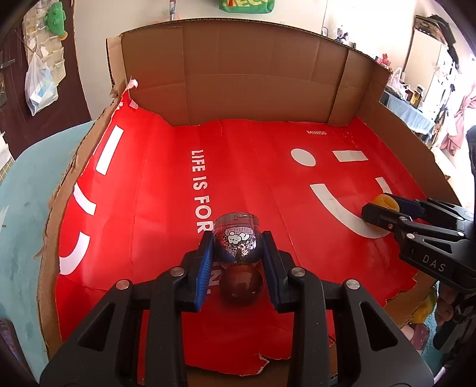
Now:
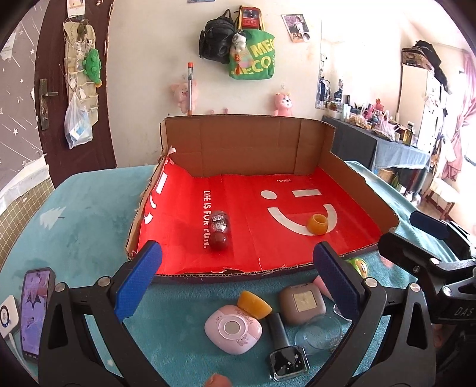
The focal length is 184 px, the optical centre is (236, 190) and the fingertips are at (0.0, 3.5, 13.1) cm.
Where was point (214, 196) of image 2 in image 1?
[212, 160]
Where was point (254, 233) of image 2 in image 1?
[298, 242]
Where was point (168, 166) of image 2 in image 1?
[126, 112]
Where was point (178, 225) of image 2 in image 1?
[146, 242]
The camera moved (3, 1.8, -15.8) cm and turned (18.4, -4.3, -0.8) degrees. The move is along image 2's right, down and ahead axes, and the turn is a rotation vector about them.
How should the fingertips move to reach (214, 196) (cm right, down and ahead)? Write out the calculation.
Same point in image 1: (212, 160)
Lens distortion: small
Corrected for the turn = (212, 160) rotated by (-18.4, 4.3, 0.8) degrees = (226, 219)
Disparity in y = 219 - 196 = 23 px
Pixels from centre = 219 - 190 = 29 px
Depth = (focal length * move down - pixels from centre * move ahead) / disparity = (184 * 1.8 - 29 * (-15.8)) / 23 = (331.2 - (-458.2)) / 23 = 789.4 / 23 = 34.3 cm
Right of the camera = (x - centre x) * depth / focal length = (214 - 236) * 34.3 / 184 = -4.1 cm
Down from the camera = (y - centre y) * depth / focal length = (196 - 190) * 34.3 / 184 = 1.1 cm
From the fingertips = (right, down, depth) - fingertips = (-4.1, 1.1, 34.3) - (0.0, 3.5, 13.1) = (-4.1, -2.4, 21.2) cm
Between the fingers? no
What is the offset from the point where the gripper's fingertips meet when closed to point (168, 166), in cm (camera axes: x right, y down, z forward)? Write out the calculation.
Same point in image 1: (126, 112)
Lens distortion: too large to triangulate
Estimated depth: about 34.8 cm
Right of the camera: about -13.5 cm
Down from the camera: about -4.8 cm
From the fingertips = (right, down, depth) - fingertips = (-13.5, -4.8, 34.8) - (0.0, 3.5, 13.1) = (-13.5, -8.3, 21.7) cm
Between the fingers? no
